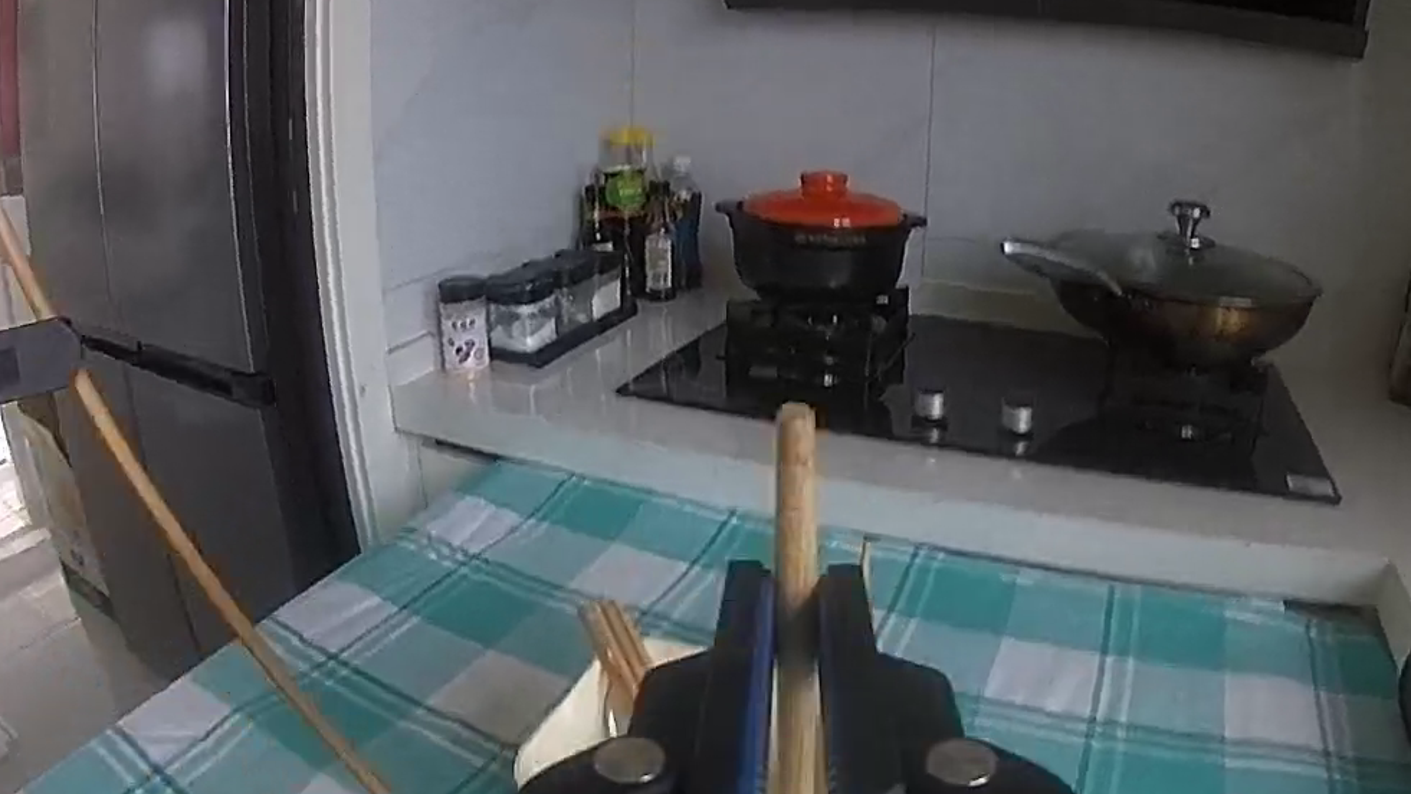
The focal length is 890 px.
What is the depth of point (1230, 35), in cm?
98.3
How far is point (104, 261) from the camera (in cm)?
106.1
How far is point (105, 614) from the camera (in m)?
1.59
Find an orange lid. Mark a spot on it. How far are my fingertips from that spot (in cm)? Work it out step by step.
Where the fingertips would meet: at (796, 594), depth ≈ 12.9 cm
Orange lid: at (817, 204), depth ≈ 100.3 cm
Ahead = object depth - fingertip depth = 100.3 - 12.9 = 87.4 cm
Right of the fingertips ≈ 3.2 cm
Down from the fingertips ≈ -20.4 cm
Total distance = sqrt(ahead^2 + right^2 + down^2) = sqrt(87.4^2 + 3.2^2 + (-20.4)^2) = 89.8 cm
